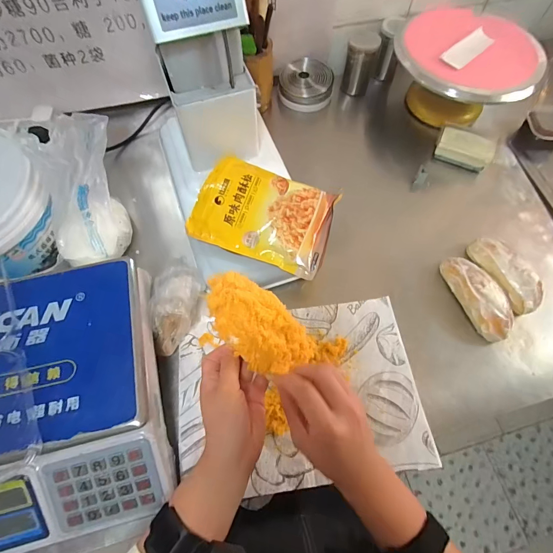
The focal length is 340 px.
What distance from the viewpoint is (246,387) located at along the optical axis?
375 mm

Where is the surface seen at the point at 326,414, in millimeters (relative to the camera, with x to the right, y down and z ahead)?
(43, 119, 293)

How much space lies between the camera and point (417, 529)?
29.6 cm

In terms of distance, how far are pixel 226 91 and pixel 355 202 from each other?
1.511 feet

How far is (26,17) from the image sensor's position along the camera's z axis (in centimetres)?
58.2

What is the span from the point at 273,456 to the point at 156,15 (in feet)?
1.963

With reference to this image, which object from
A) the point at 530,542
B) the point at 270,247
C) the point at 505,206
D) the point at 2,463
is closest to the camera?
the point at 2,463

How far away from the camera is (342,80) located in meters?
0.800

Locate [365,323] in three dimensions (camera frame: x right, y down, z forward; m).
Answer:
(0.147, 0.077, 0.561)

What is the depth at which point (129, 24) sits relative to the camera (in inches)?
24.97

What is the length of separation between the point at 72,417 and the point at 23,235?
0.920 ft

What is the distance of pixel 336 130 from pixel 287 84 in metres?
0.186

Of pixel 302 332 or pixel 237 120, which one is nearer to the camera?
pixel 302 332

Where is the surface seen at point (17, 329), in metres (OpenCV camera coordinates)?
(-0.332, 0.068, 0.433)

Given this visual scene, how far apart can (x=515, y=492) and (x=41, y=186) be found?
1551 mm

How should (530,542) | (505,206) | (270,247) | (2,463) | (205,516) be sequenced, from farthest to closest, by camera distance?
1. (530,542)
2. (505,206)
3. (270,247)
4. (2,463)
5. (205,516)

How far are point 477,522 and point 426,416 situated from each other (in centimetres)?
90.4

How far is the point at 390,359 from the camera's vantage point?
21.08 inches

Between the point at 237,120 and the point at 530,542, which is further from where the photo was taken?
the point at 530,542

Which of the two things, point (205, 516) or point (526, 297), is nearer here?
point (205, 516)

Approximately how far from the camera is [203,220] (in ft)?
1.814

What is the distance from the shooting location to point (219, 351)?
385 millimetres

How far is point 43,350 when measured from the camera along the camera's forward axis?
1.392ft
